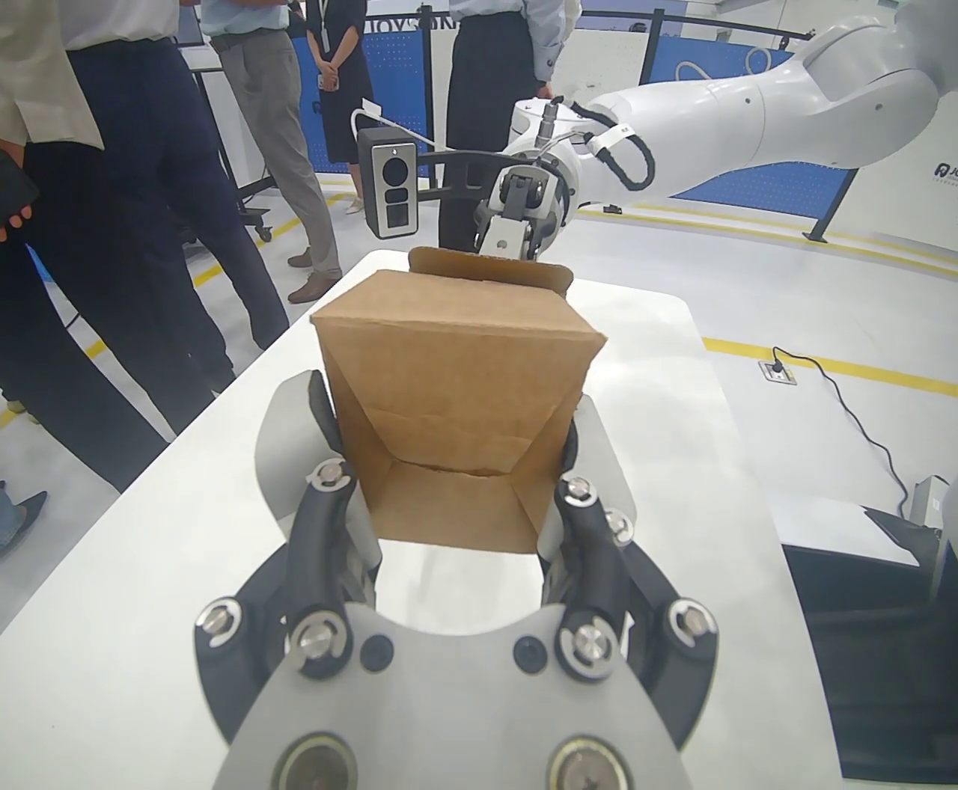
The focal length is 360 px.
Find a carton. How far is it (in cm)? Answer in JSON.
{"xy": [456, 372], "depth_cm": 9.0}
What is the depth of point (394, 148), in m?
0.231
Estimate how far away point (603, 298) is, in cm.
61.8
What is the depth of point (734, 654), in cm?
24.6
